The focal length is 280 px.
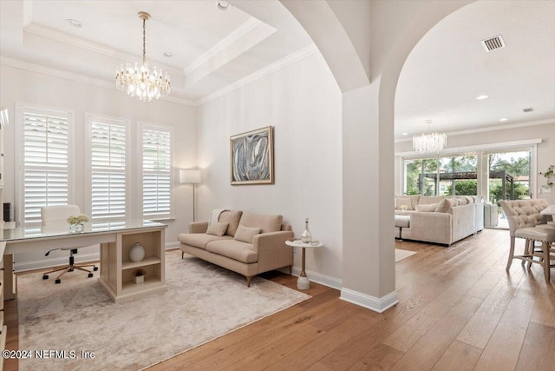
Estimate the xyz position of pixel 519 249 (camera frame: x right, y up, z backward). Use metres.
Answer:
(4.63, -1.23, -5.41)

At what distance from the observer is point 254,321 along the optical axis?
256 cm

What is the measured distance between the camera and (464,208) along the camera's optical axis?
21.2ft

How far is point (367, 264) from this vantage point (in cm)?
282

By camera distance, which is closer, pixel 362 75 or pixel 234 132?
pixel 362 75

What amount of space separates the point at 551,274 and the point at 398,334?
10.5 feet

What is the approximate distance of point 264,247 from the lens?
11.6 ft

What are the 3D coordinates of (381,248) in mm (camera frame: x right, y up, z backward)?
(1010, -608, -2750)

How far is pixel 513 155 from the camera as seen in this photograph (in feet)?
26.7

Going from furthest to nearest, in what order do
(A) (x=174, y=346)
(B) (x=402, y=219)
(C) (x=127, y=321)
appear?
(B) (x=402, y=219) > (C) (x=127, y=321) > (A) (x=174, y=346)

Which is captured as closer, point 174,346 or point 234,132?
point 174,346

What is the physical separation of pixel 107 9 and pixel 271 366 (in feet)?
13.7

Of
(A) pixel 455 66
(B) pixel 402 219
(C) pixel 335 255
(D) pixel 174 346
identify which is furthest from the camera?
(B) pixel 402 219

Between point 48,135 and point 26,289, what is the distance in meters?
2.39

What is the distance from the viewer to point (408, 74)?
4566 millimetres

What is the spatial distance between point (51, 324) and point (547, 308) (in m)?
4.69

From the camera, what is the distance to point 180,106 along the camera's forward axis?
5.96m

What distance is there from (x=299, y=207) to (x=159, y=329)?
222cm

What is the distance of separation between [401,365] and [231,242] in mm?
2516

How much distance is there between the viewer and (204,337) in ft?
7.52

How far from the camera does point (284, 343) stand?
2.20 m

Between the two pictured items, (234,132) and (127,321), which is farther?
(234,132)

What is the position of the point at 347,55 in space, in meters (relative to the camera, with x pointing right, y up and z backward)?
(0.66, 1.24, -2.69)
